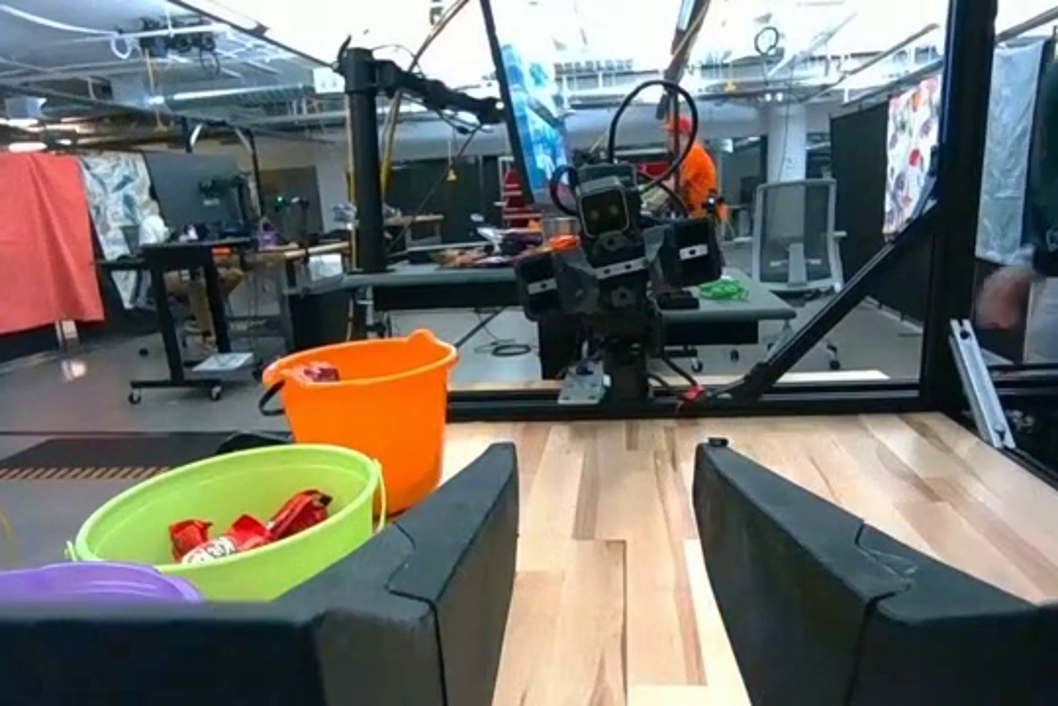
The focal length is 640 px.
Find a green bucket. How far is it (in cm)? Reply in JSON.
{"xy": [238, 483], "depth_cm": 40.2}
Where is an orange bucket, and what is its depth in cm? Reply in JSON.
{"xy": [373, 412], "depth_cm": 50.2}
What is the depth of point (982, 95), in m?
0.64
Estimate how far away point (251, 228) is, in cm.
374.5
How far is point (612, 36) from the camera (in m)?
4.10
